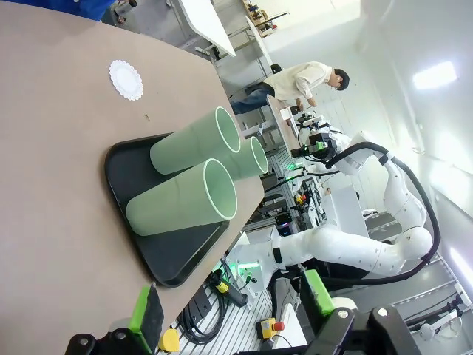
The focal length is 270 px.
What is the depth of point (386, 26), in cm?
300.7
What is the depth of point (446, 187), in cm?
297.7
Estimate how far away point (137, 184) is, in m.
0.420
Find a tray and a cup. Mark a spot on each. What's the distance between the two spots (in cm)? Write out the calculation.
Tray: pixel (170, 254), depth ≈ 44.1 cm
Cup: pixel (211, 137), depth ≈ 41.8 cm
Gap in the image plane ≈ 21.0 cm
Depth gap = 44.1 - 41.8 = 2.3 cm
Distance = sqrt(gap in the image plane^2 + depth gap^2) = sqrt(21.0^2 + 2.3^2) = 21.1 cm
